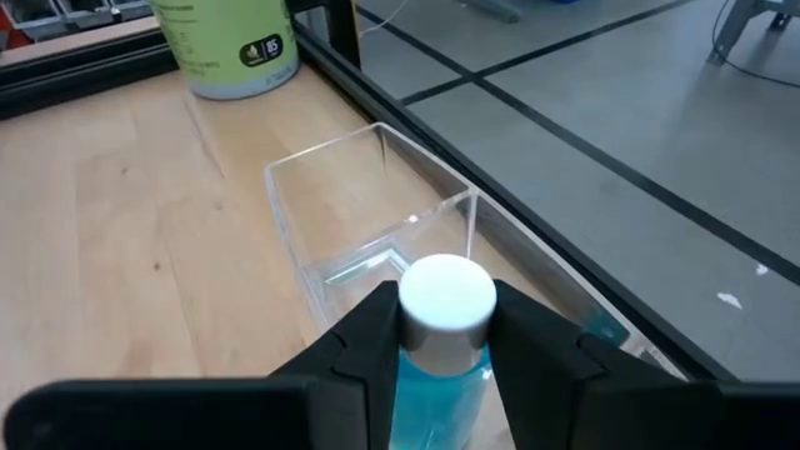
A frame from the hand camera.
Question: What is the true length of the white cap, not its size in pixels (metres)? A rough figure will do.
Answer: ~0.03 meters

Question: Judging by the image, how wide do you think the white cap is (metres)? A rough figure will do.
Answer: ~0.02 meters

